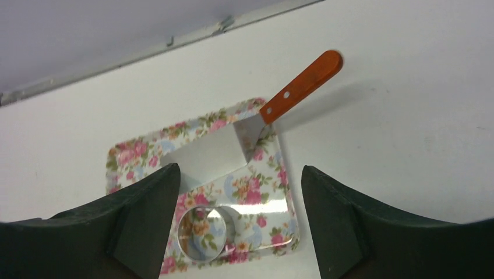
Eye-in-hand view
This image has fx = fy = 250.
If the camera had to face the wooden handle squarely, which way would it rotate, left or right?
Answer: right
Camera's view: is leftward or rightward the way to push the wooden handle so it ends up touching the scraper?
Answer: leftward
